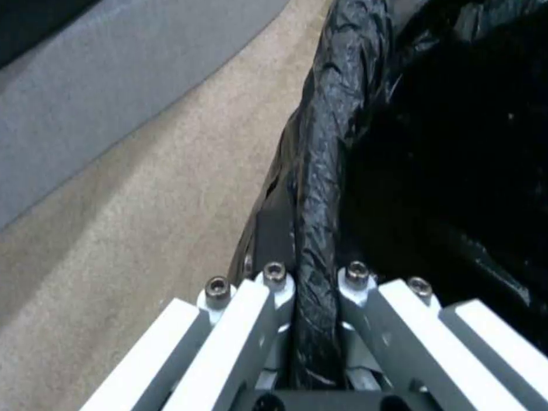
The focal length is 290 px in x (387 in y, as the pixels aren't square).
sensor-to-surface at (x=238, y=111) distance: 577 mm.
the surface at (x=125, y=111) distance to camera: 471 mm.
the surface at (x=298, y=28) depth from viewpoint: 717 mm.
